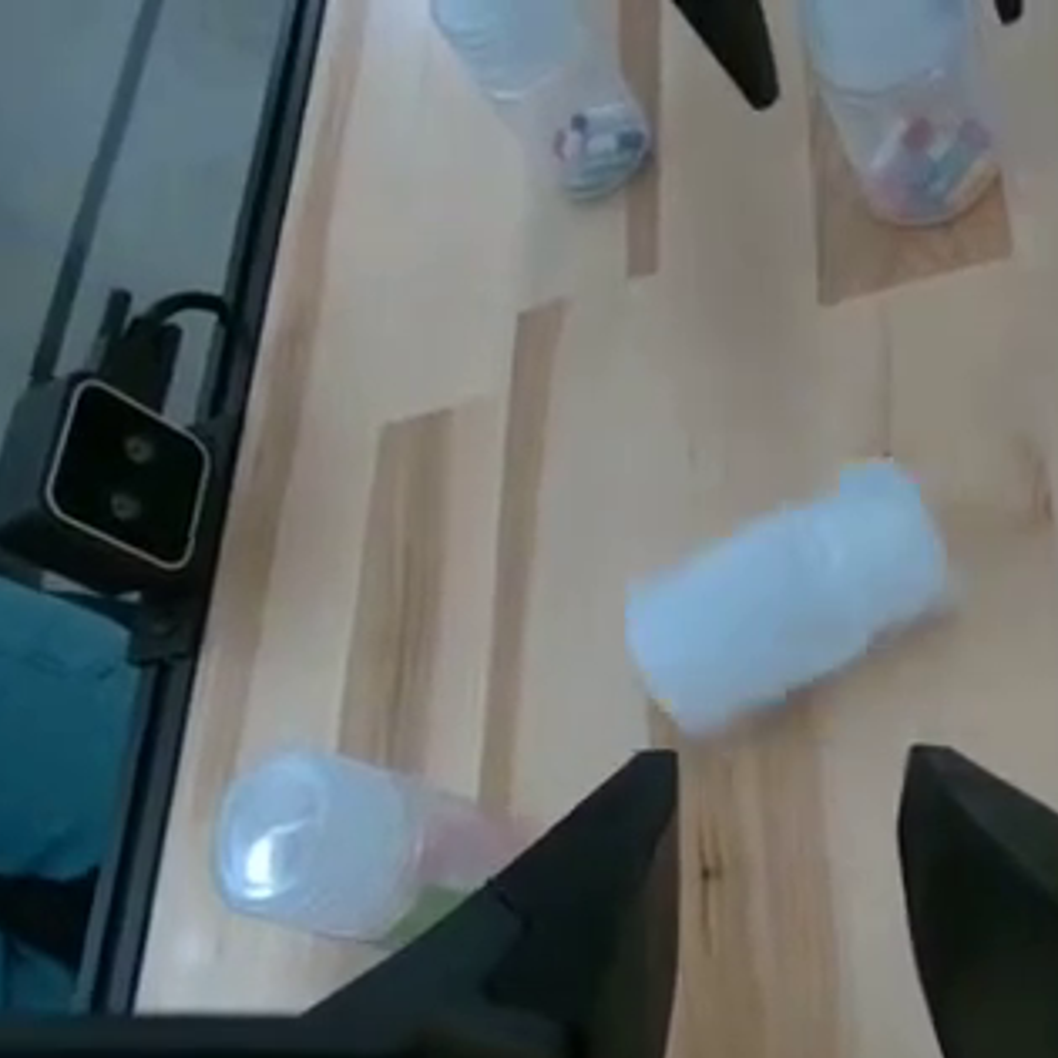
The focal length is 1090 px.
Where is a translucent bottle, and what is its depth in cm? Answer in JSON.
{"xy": [891, 48], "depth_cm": 21.5}
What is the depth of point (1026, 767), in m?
0.204
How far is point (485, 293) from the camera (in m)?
0.316
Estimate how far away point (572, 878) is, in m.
0.076
